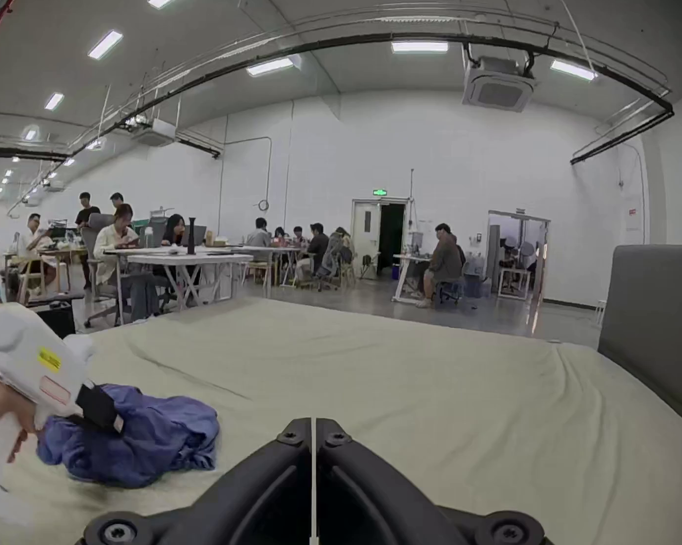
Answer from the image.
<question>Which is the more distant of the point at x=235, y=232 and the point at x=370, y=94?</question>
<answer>The point at x=235, y=232 lies farther out.</answer>
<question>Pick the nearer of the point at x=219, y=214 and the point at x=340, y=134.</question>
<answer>The nearer one is the point at x=340, y=134.</answer>
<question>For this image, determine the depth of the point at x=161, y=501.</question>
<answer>Close to 0.7 ft.</answer>
